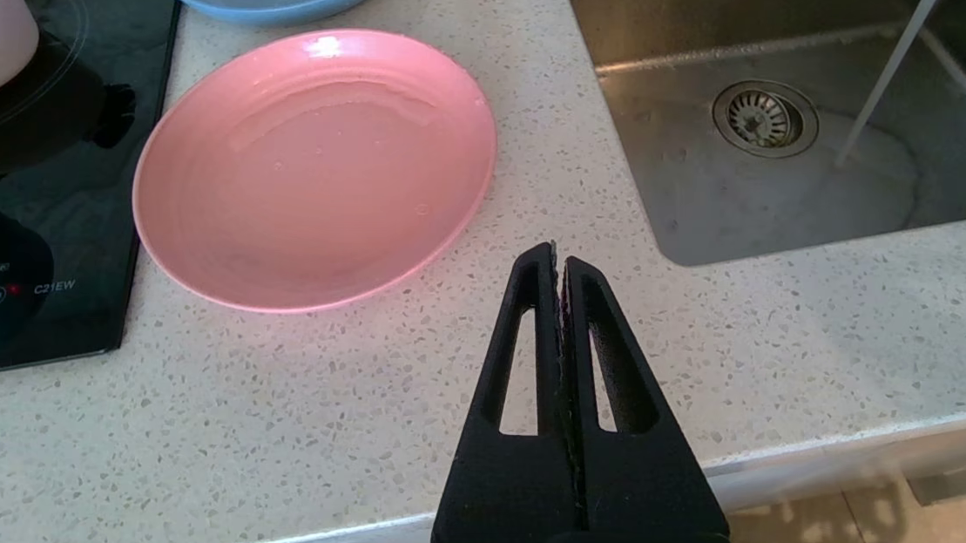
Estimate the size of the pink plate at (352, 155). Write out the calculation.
Physical size ≈ 20.4 cm
Opposite edges: (142, 240), (486, 102)
Size in the image = √((486 − 142)² + (240 − 102)²) = 371 px
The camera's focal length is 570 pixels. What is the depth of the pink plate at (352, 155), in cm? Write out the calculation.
Depth = focal length × physical size ÷ size in the image = 570 × 20.4 ÷ 371 = 31.3 cm
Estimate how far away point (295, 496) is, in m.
0.259
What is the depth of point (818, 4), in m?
0.676
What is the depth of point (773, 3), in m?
0.666
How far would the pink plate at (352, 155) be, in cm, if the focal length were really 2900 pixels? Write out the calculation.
Depth = focal length × physical size ÷ size in the image = 2900 × 20.4 ÷ 371 = 159.5 cm
